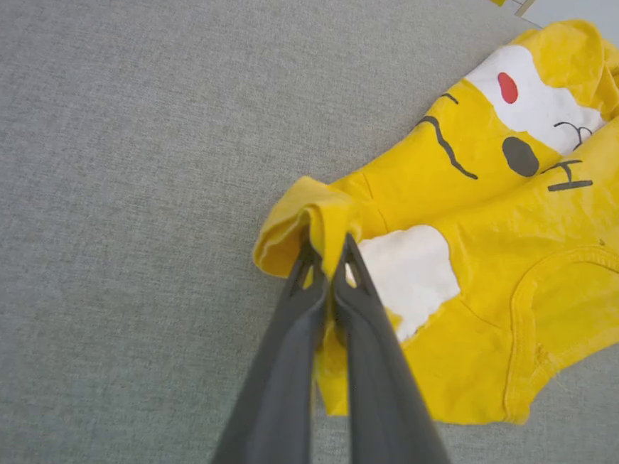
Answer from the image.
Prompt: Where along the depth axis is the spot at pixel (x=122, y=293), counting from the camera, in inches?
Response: 5.9 inches

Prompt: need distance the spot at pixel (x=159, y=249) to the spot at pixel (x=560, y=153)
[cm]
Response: 28.0 centimetres

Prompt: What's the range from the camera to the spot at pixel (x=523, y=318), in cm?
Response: 19.0 centimetres

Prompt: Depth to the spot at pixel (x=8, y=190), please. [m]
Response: 0.150 metres

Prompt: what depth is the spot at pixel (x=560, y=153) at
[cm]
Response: 25.0 centimetres

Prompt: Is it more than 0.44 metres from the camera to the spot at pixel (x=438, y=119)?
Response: nope

